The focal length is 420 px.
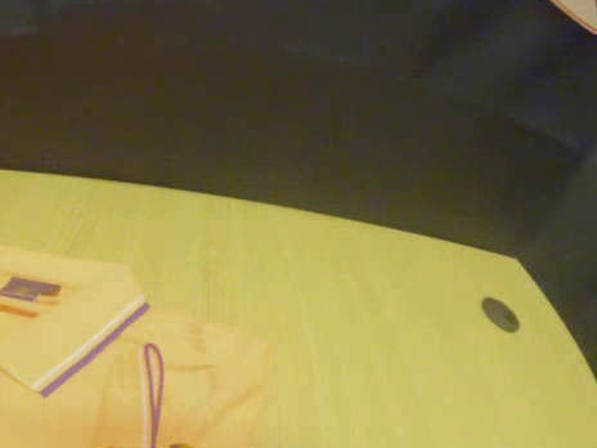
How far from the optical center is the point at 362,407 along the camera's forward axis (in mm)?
236

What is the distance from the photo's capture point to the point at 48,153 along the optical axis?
351mm

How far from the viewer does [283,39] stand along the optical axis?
33.5 centimetres

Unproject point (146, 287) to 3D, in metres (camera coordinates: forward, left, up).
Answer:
(0.264, 0.104, -0.049)

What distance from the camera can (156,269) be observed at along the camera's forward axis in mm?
286

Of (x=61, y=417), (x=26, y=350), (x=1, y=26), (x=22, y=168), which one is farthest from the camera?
(x=22, y=168)

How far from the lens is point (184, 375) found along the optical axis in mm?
202

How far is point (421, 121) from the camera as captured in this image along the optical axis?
1.328 ft

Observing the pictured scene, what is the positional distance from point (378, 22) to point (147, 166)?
282 millimetres

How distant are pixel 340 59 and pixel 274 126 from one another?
0.325 ft

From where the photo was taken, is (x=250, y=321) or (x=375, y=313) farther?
(x=375, y=313)

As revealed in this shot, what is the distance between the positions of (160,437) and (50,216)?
0.24 meters

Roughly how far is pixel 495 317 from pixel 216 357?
0.31 metres

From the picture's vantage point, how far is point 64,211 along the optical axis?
0.32 m

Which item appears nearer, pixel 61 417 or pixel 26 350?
pixel 61 417

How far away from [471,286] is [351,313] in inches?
7.45

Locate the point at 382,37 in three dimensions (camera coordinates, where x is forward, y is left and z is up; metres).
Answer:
(0.346, -0.095, 0.194)

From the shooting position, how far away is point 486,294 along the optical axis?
42.3 centimetres

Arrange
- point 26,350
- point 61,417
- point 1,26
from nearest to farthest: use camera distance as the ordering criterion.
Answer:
point 61,417
point 26,350
point 1,26

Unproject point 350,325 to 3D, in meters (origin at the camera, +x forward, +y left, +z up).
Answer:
(0.302, -0.042, -0.083)

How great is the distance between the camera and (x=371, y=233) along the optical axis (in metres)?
0.45

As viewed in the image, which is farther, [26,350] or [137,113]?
[137,113]

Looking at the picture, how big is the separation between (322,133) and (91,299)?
0.28 m
